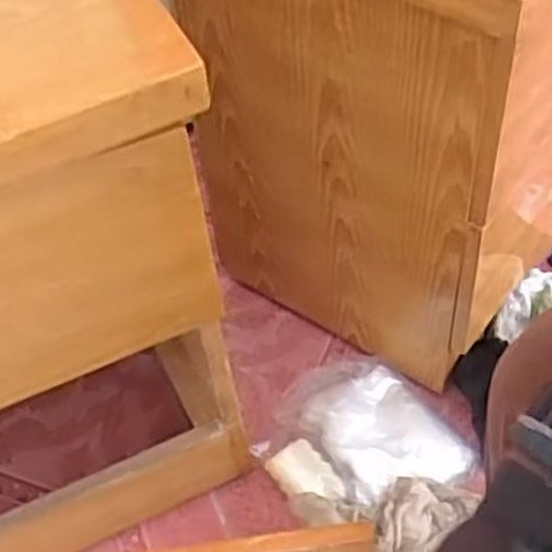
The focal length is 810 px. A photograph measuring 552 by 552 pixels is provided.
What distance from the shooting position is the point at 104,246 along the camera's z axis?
1.708 feet

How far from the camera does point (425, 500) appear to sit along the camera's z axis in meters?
0.76

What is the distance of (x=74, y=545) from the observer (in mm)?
786

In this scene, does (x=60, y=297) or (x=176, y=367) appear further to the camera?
(x=176, y=367)

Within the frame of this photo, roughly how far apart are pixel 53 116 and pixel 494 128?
30.7cm

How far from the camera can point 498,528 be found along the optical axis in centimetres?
31.8

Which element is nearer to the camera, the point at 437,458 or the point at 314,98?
the point at 314,98

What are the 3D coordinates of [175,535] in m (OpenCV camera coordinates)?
(-0.096, 0.254, 0.807)

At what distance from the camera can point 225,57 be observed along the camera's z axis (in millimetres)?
757

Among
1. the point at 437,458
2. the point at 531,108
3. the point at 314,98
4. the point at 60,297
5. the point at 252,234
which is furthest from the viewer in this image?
the point at 252,234

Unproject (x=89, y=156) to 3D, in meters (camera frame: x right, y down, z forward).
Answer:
(-0.101, -0.066, 0.465)

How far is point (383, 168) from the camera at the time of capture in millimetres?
692

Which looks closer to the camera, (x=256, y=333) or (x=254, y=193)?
(x=254, y=193)

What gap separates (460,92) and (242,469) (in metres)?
0.43

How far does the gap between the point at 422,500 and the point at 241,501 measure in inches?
7.19

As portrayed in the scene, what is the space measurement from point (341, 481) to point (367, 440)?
0.05 m

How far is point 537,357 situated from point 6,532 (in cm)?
50.8

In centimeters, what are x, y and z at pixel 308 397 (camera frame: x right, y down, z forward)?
(3.5, 12.8, 85.6)

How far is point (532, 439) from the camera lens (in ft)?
1.08

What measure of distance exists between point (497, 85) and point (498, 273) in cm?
36.3

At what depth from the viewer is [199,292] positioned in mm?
592

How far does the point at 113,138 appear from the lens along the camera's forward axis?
0.46 meters

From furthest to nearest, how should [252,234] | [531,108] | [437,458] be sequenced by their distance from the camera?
1. [252,234]
2. [437,458]
3. [531,108]
